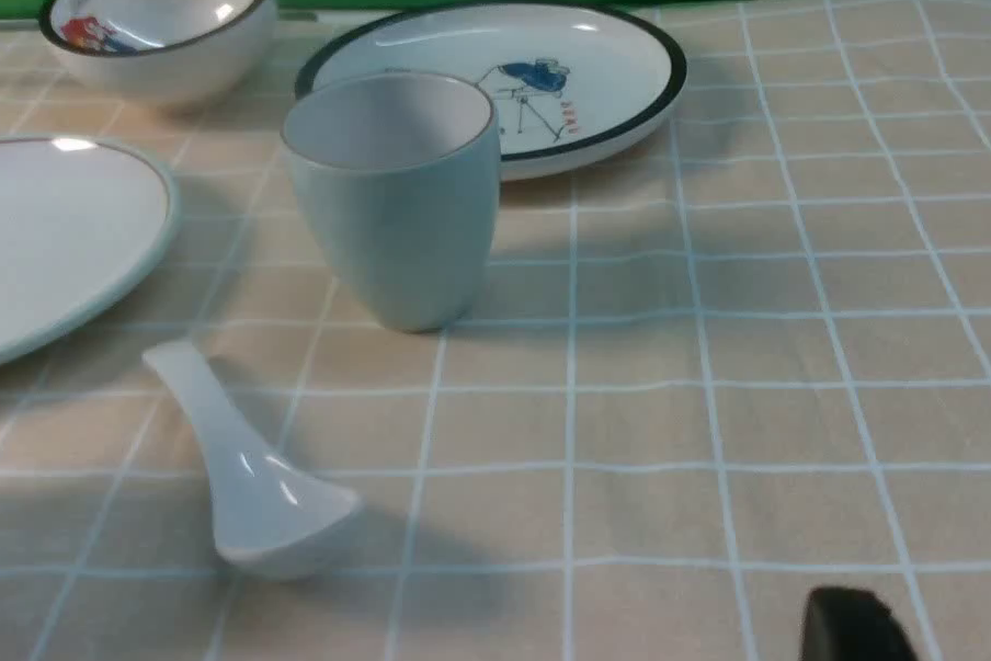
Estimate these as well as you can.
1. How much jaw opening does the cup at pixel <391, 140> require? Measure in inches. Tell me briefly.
A gripper closing on the cup at pixel <391, 140> needs an opening of about 2.6 in.
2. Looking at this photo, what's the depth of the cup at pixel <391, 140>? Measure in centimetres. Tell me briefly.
From the viewpoint of this photo, the cup at pixel <391, 140> is 37.3 cm away.
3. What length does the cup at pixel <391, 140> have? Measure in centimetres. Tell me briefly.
The estimated length of the cup at pixel <391, 140> is 9.4 cm.
